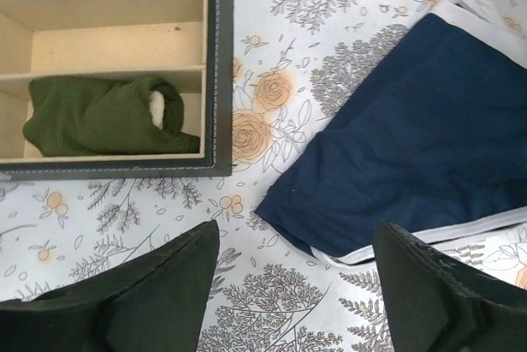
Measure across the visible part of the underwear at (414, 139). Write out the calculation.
Actual size: about 14.1 cm
Edges: (356, 88), (512, 224)
Size in pixels = sqrt((512 - 356)^2 + (224 - 88)^2) = 207 px
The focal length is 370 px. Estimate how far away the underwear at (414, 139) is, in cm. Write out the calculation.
Depth = focal length * actual size / size in pixels = 370 * 14.1 / 207 = 25.2 cm
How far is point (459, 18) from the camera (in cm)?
27.5
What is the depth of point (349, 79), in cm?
27.7
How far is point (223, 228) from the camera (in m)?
0.272
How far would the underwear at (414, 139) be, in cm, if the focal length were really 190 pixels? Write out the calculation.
Depth = focal length * actual size / size in pixels = 190 * 14.1 / 207 = 12.9 cm
